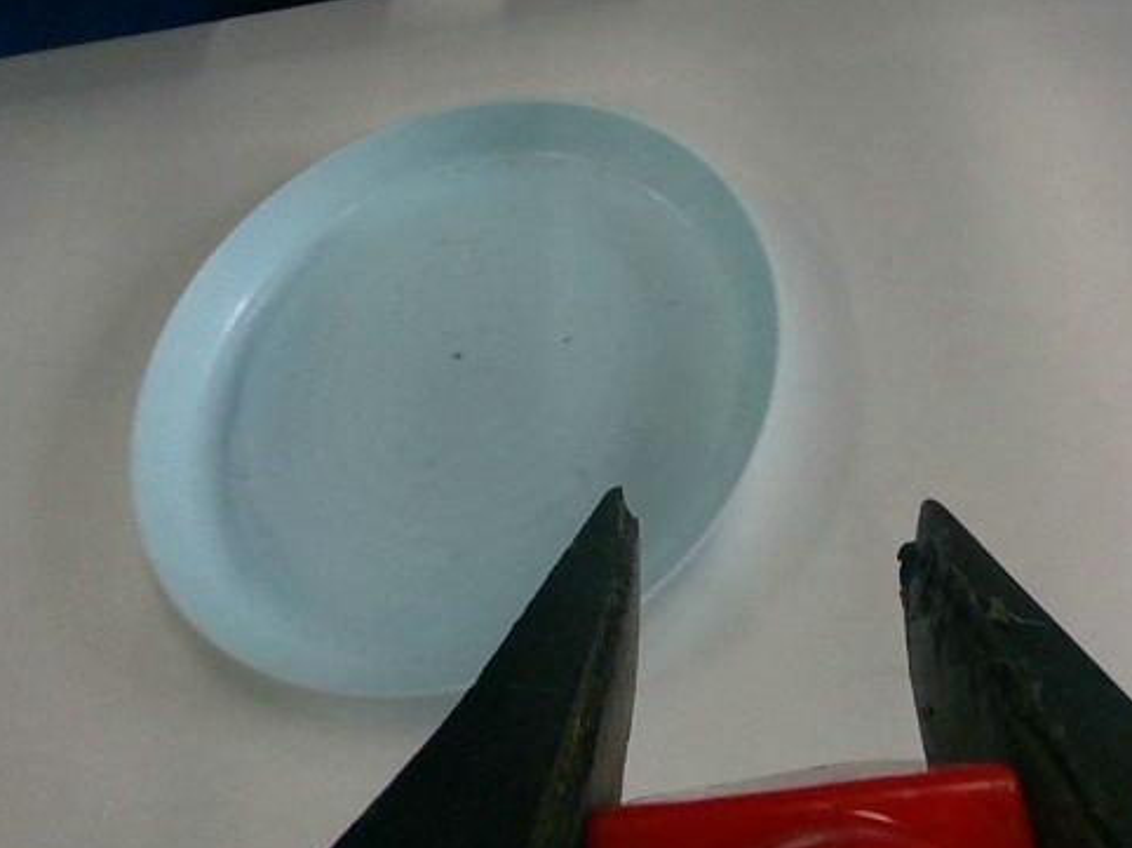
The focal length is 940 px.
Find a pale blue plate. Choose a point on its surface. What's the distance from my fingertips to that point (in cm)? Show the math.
Where the fingertips would meet: at (766, 523), depth ≈ 10.1 cm
Pale blue plate: at (459, 391), depth ≈ 27.6 cm
Forward = object depth - fingertip depth = 27.6 - 10.1 = 17.5 cm
Right of the fingertips ≈ -7.5 cm
Down from the fingertips ≈ 0.1 cm
Distance = √(forward² + right² + down²) = √(17.5² + (-7.5)² + 0.1²) = 19.0 cm
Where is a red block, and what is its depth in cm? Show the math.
Pixel: (820, 818)
Edge pixels: (604, 811), (1025, 811)
Size in pixels = 1025 - 604 = 421 px
Physical size ≈ 3.0 cm
Distance from the camera = focal length · physical size / size in pixels = 940 · 3.0 / 421 = 6.7 cm
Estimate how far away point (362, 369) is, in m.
0.28
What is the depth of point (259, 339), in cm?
29.5
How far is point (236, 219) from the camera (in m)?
0.33
